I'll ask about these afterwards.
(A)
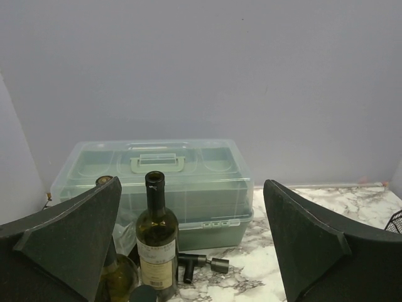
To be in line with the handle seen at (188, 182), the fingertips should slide 2.2 cm to the left.
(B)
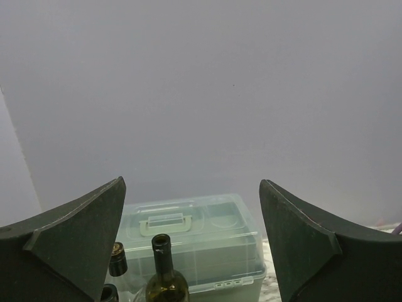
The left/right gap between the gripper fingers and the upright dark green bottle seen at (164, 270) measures 5.4 cm to the left.
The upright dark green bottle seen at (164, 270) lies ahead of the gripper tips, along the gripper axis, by 2.6 cm.
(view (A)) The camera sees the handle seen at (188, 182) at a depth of 49.5 cm.
